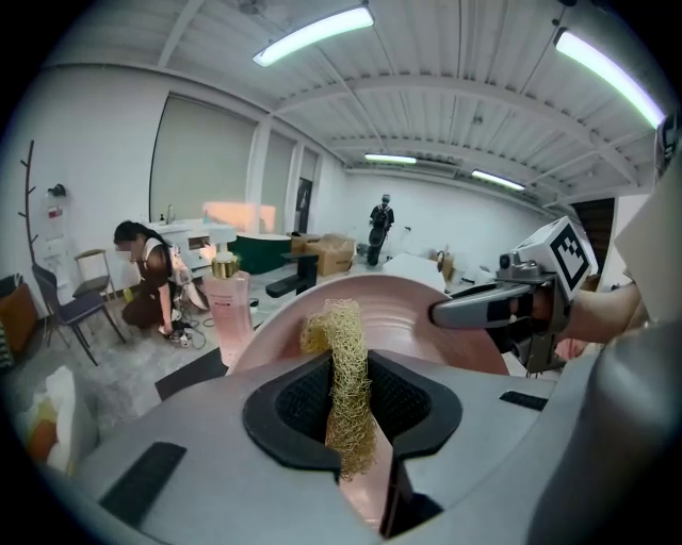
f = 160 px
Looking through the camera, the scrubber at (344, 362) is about 9 centimetres away.
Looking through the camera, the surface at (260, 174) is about 246 centimetres away.
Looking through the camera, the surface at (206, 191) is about 181 centimetres away.
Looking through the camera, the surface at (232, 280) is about 20 centimetres away.
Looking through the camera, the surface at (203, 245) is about 160 centimetres away.
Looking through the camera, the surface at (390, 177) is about 430 centimetres away.
